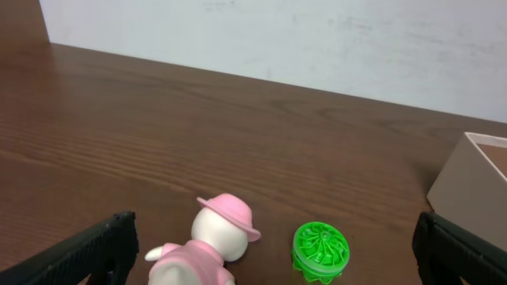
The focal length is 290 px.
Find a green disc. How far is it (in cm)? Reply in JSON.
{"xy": [319, 250], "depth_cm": 25.3}
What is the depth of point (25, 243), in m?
0.248
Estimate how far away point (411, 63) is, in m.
0.556
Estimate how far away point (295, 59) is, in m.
0.578
